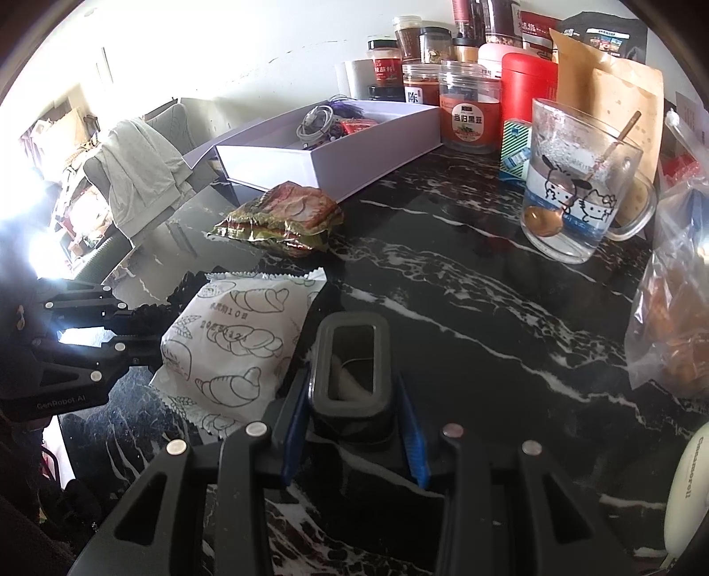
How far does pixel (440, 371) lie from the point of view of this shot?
0.13 meters.

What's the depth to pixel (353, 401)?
0.09 meters.

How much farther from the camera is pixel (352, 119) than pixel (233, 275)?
0.18 meters.

